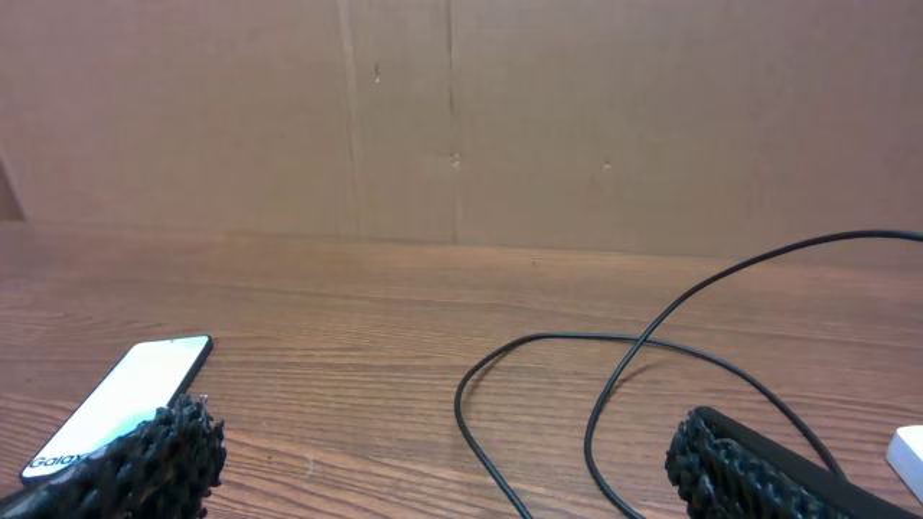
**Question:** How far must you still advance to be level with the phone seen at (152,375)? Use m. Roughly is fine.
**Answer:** 0.25

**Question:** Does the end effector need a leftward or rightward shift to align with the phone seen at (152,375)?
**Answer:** left

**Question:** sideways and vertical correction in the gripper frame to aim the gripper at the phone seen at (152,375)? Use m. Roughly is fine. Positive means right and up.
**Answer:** (-0.27, -0.19)

